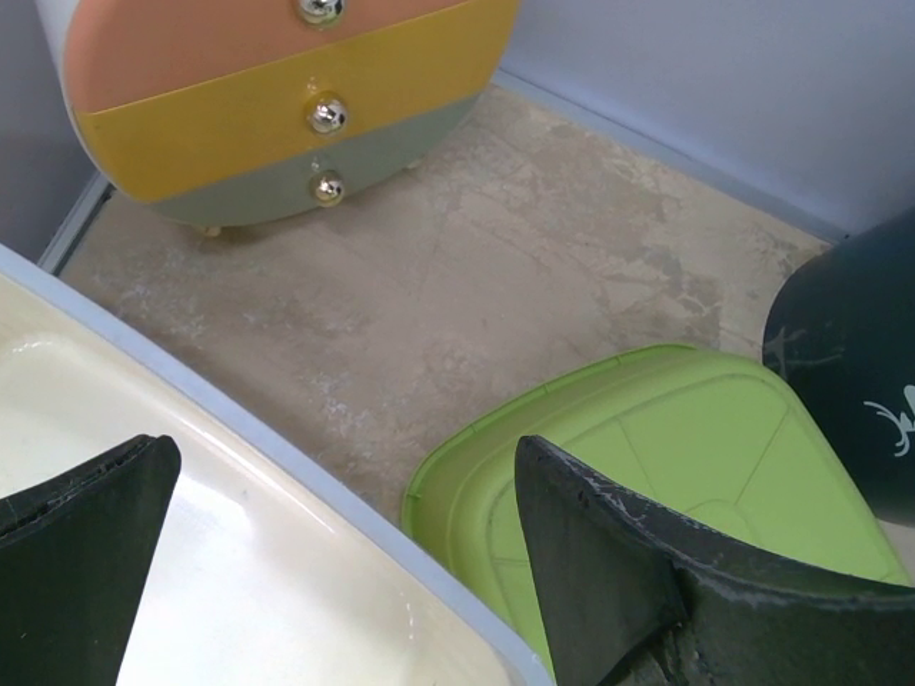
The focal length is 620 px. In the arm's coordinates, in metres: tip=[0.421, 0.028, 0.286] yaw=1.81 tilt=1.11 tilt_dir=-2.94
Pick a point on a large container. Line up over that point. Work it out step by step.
Large container: pixel (867, 332)
Spot straight below the gripper: (332, 471)
Offset right in the picture ≈ 0.325 m
Offset up in the picture ≈ 0.094 m
Picture right, in the arm's axes = (cos(yaw), sin(yaw)) = (cos(1.81), sin(1.81)) = (-0.237, 0.972)
Picture up, in the arm's axes = (-sin(yaw), cos(yaw)) = (-0.972, -0.237)
Move = offset right × picture right + offset up × picture up = 0.325 × (-0.237, 0.972) + 0.094 × (-0.972, -0.237) = (-0.168, 0.294) m
Goal = tip + move = (0.421, 0.028) + (-0.168, 0.294) = (0.253, 0.322) m
Distance to move = √((-0.168)² + 0.294²) = 0.339 m
Lined up before the move (within 0.02 m)? 0.339 ≥ 0.02, so no
